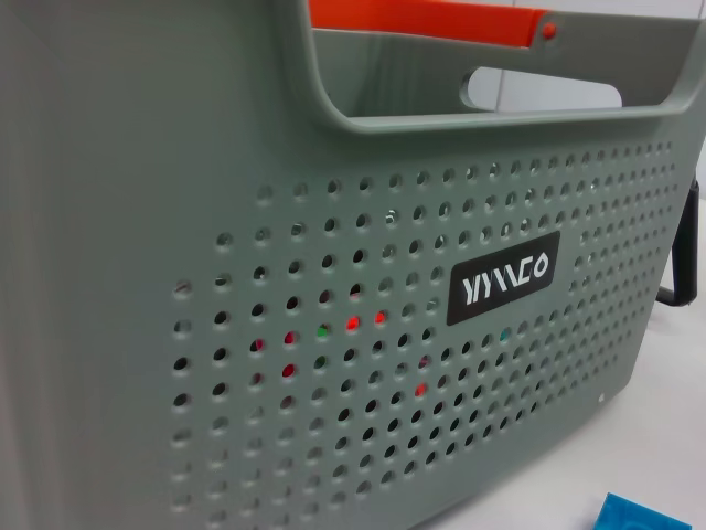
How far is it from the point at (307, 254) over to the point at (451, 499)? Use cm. 13.4cm
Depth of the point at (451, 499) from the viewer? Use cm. 25.7cm
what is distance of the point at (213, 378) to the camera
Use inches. 6.6in
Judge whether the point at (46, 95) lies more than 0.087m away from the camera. Yes
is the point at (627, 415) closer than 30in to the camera Yes
